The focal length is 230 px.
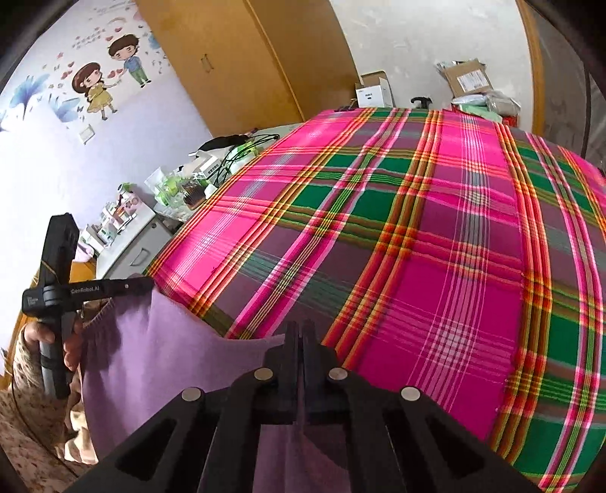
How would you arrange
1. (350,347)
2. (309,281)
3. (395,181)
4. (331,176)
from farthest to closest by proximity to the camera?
(331,176), (395,181), (309,281), (350,347)

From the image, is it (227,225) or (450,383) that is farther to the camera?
(227,225)

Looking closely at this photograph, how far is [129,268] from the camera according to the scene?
0.835m

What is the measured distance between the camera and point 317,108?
0.855 m

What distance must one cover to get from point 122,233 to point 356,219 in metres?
1.135

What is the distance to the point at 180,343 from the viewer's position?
15.7cm

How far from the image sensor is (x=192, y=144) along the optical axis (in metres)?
1.244

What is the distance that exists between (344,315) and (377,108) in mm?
453

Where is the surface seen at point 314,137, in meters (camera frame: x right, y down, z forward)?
(0.023, -0.227, 0.366)

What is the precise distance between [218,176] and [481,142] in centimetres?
69.9

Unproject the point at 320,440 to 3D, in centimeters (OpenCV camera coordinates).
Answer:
(1.0, 9.1, 9.7)

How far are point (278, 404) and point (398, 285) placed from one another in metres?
0.122

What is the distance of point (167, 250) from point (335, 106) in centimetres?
103.1

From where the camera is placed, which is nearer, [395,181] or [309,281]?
[309,281]

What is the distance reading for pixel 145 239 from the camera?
2.795ft

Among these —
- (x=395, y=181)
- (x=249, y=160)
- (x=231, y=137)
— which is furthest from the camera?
(x=231, y=137)

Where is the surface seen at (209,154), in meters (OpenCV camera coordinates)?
(-0.297, -0.362, 0.651)

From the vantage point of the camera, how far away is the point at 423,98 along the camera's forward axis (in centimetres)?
80.5

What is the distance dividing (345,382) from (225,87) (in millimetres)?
1266

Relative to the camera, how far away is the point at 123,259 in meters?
0.798

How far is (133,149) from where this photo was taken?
97.1 cm

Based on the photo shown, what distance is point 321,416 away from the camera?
63 millimetres

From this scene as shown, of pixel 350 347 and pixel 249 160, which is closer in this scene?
pixel 350 347
